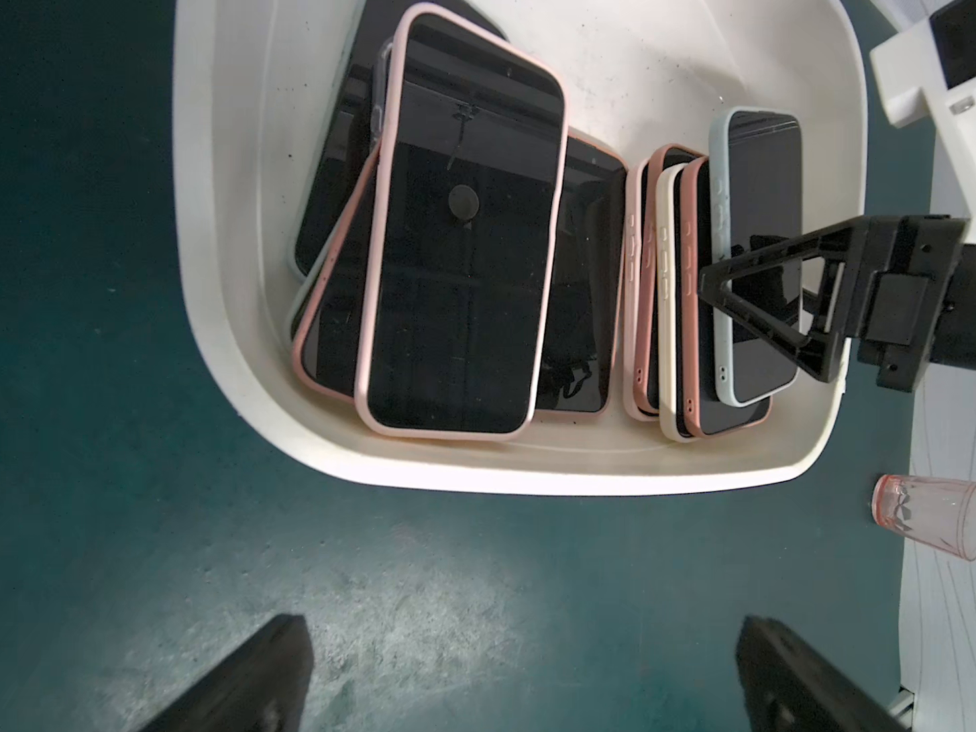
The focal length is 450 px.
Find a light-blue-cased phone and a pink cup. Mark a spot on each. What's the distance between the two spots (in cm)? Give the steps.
Light-blue-cased phone: pixel (760, 175), depth ≈ 25.4 cm
Pink cup: pixel (931, 516), depth ≈ 44.3 cm
Difference in the image plane ≈ 35.3 cm
Depth difference = 44.3 − 25.4 = 18.9 cm
Straight-line distance = √(difference in the image plane² + depth difference²) = √(35.3² + 18.9²) = 40.0 cm
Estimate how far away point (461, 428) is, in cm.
18.0
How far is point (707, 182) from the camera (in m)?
0.252
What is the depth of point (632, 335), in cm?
27.6
